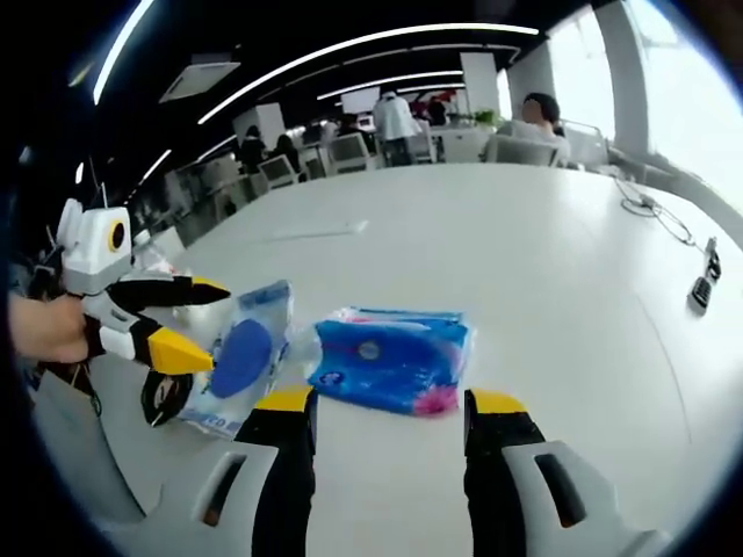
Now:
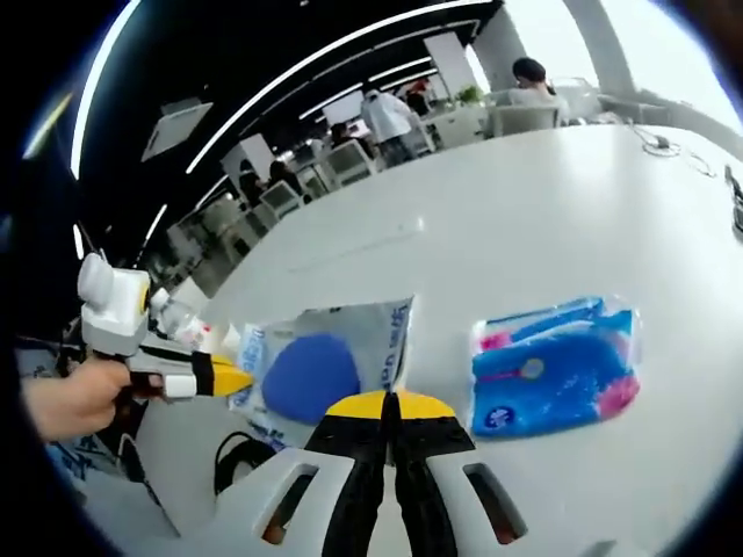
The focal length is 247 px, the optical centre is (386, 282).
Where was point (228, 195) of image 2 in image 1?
[231, 155]
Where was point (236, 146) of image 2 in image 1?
[251, 110]
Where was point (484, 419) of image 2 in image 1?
[321, 376]
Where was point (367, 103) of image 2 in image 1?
[382, 102]
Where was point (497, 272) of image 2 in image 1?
[395, 275]
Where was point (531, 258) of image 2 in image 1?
[429, 271]
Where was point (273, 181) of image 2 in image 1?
[275, 153]
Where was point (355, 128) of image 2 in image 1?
[367, 121]
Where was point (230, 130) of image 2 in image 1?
[250, 93]
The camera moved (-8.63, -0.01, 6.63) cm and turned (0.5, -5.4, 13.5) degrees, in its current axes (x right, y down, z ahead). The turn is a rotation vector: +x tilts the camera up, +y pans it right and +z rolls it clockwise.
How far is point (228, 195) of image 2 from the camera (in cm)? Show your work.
Match in image 1: (231, 155)
Lens distortion: too large to triangulate
Estimated depth: about 413.4 cm
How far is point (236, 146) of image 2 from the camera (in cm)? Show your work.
Match in image 1: (251, 110)
Lens distortion: too large to triangulate
Estimated depth: about 379.4 cm
